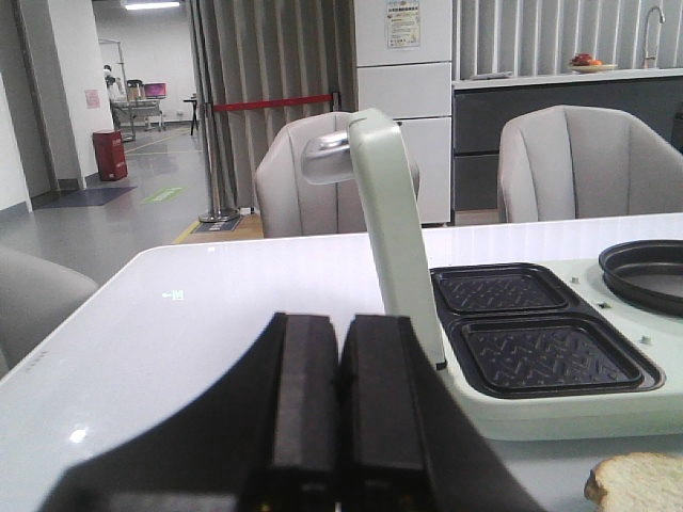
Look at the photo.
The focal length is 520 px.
Query: Tell me the distance from the camera to the spot at pixel [600, 425]. [m] Reply in plain English.
Result: 0.355 m, roughly.
Query: Is it the spot at pixel [274, 208] or the spot at pixel [417, 456] that's closer to the camera? Reply in plain English.
Result: The spot at pixel [417, 456] is closer to the camera.
Query: Estimate how far from the lens the spot at pixel [576, 172] is. [m] Reply in plain English.
Result: Roughly 1.398 m.
Query: For my depth test, please say which of the spot at pixel [253, 482] and the spot at pixel [476, 302] is the farther object. Reply in plain English.
Result: The farther one is the spot at pixel [476, 302].
